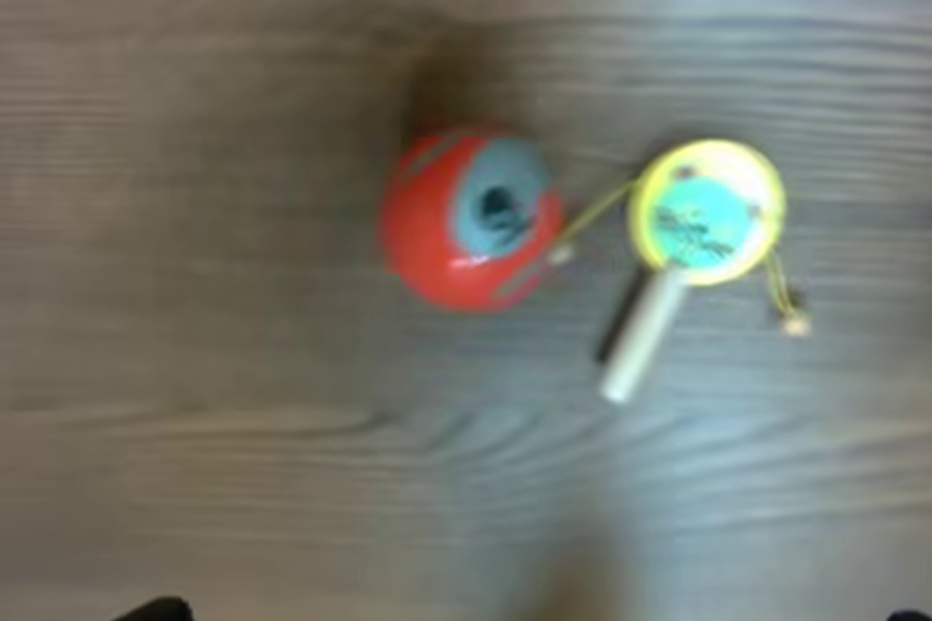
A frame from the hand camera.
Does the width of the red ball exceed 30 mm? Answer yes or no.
Yes.
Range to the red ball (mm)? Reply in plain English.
Judging by eye, the red ball is 198 mm from the camera.
